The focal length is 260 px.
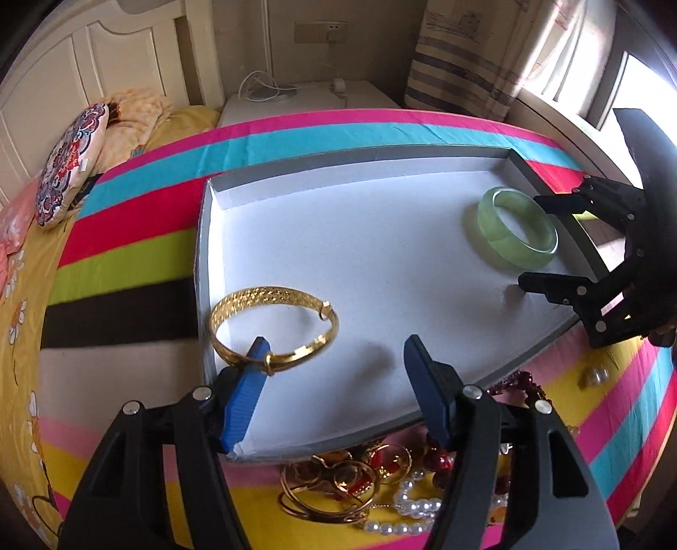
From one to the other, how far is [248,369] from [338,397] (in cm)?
5.2

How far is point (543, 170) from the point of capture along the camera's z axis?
27.0 centimetres

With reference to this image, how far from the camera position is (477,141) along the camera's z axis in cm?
28.1

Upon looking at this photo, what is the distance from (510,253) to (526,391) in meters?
0.098

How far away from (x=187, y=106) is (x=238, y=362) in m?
0.954

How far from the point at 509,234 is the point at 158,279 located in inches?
10.05

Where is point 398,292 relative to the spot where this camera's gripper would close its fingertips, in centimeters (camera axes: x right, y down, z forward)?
(3.6, -2.7, 2.1)

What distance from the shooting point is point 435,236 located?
0.571ft

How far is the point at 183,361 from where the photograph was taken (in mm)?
132

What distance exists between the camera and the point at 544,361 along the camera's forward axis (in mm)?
134

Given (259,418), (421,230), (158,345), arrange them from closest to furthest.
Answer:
(259,418)
(158,345)
(421,230)

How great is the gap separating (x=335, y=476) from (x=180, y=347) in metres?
0.115

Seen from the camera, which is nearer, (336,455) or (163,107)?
(336,455)

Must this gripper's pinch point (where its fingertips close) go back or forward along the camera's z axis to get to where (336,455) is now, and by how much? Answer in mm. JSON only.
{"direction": "back", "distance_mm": 25}

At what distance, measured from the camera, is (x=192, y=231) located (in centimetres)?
18.1

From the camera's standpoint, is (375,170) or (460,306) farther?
(375,170)

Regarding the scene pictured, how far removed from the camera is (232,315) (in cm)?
14.0

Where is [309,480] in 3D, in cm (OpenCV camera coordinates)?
(-1.4, 9.9, 10.0)

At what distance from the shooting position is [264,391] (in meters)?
0.121

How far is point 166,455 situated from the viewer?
10.1cm

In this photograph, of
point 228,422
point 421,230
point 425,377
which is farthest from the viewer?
point 421,230

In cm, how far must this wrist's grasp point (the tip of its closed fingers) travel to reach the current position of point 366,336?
1.8

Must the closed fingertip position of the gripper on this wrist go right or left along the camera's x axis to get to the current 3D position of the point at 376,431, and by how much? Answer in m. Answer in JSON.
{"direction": "right", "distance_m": 0.018}

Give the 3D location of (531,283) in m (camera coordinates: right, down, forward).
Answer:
(0.131, 0.003, 0.142)

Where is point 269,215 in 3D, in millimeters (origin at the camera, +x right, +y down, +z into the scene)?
(-49, -45, 179)

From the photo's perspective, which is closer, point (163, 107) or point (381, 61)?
point (163, 107)
